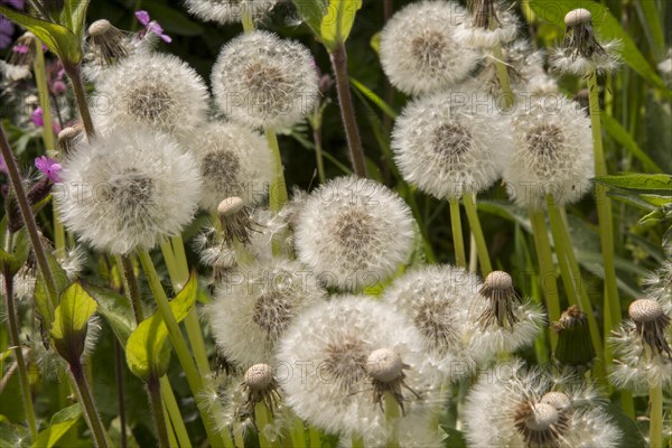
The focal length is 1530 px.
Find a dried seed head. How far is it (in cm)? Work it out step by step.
Position in the image: (498, 299)
Edge pixels: (498, 271), (500, 326)
Span in pixels = √((500 - 498)² + (326 - 271)²) = 55 px
True span ≈ 1.7 cm
Distance = focal length · true span / span in pixels = 1530 · 1.7 / 55 = 47.3 cm
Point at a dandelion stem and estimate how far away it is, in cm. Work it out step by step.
Position in the image: (604, 214)
Edge pixels: (593, 73), (610, 360)
Span in pixels = √((610 - 593)² + (360 - 73)²) = 288 px
True span ≈ 10.6 cm
Distance = focal length · true span / span in pixels = 1530 · 10.6 / 288 = 56.3 cm
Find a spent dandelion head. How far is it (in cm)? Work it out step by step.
Position in the image: (127, 189)
Edge pixels: (56, 202), (199, 177)
Span in pixels = √((199 - 56)² + (202 - 177)²) = 145 px
True span ≈ 4.5 cm
Distance = focal length · true span / span in pixels = 1530 · 4.5 / 145 = 47.5 cm
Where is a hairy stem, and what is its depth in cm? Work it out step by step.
Position in the image: (347, 110)
Edge pixels: (336, 45), (361, 176)
Span in pixels = √((361 - 336)² + (176 - 45)²) = 133 px
True span ≈ 4.7 cm
Distance = focal length · true span / span in pixels = 1530 · 4.7 / 133 = 54.1 cm
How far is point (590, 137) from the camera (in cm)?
55.0
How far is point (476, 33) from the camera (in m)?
0.541
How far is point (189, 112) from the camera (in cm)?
53.2
